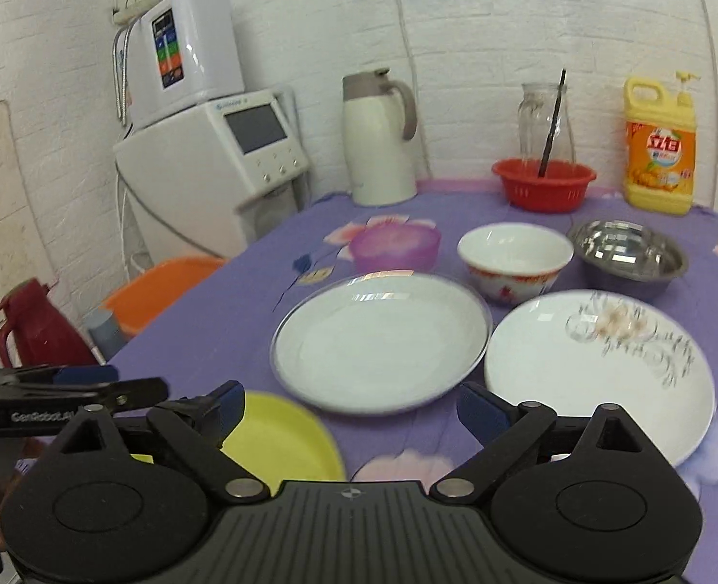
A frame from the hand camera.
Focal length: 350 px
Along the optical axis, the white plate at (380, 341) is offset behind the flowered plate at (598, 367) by 3 in.
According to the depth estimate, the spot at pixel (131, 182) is 30 in from the camera.
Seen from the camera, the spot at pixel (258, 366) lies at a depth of 12 in.
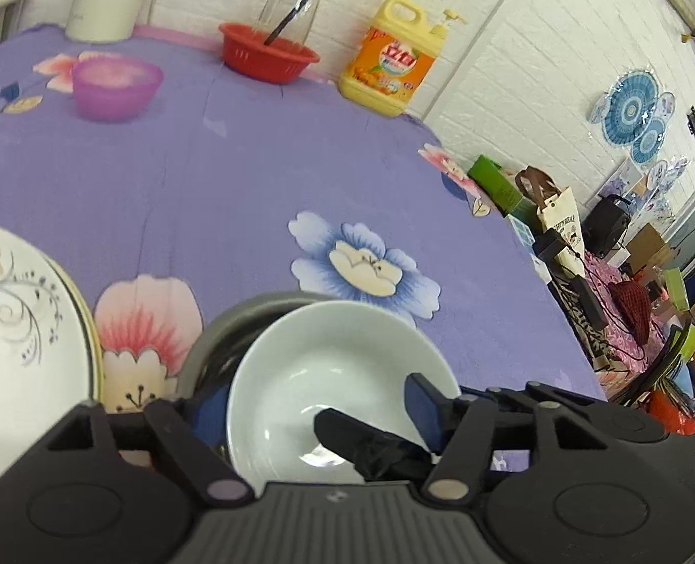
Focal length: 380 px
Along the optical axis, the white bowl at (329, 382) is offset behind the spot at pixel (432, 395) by 2 in.
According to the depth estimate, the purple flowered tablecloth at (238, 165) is 13 in from the camera.
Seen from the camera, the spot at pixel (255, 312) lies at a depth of 7 in.
